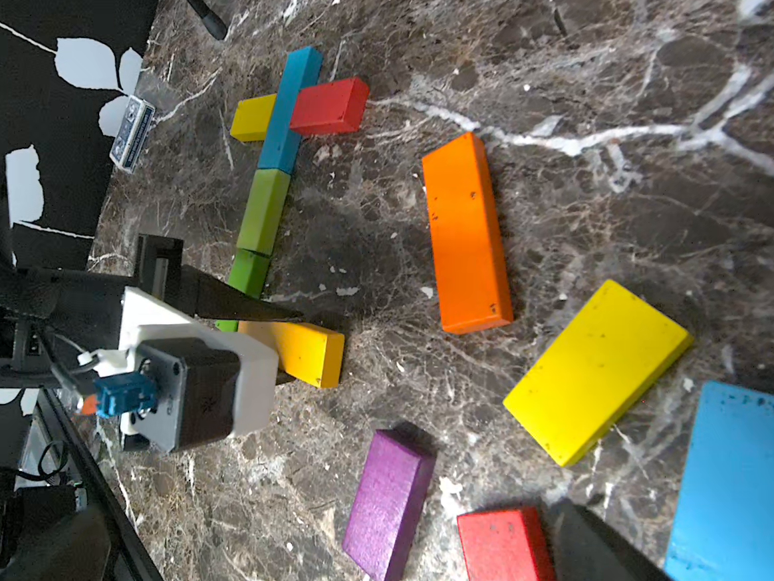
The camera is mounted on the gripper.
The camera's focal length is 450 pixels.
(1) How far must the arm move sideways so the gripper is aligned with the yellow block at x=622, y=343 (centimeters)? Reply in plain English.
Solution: Seen from the wrist camera, the yellow block at x=622, y=343 is offset from the fingertips by 10.4 cm to the right.
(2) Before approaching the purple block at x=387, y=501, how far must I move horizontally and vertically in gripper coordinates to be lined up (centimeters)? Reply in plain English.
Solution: To center the purple block at x=387, y=501 on the tool axis, the gripper moves 3.0 cm to the right and 9.5 cm down.
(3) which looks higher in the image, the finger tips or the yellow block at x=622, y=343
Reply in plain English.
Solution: The yellow block at x=622, y=343 is higher in the image.
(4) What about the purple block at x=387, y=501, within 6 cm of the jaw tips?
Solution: no
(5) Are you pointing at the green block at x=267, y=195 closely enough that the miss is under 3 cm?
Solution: no
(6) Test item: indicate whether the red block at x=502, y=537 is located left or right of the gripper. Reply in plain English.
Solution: Relative to the end effector, the red block at x=502, y=537 falls on the right.
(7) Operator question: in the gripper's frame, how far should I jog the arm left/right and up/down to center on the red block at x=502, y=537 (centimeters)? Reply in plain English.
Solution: Aligning the claw with the red block at x=502, y=537 in gripper coordinates takes 6.8 cm to the right and 7.2 cm down.
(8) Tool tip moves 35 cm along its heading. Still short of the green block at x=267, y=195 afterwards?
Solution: no
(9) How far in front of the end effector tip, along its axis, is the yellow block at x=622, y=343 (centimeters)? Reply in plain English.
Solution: The approach-axis offset between the TCP and the yellow block at x=622, y=343 is 6.8 cm.
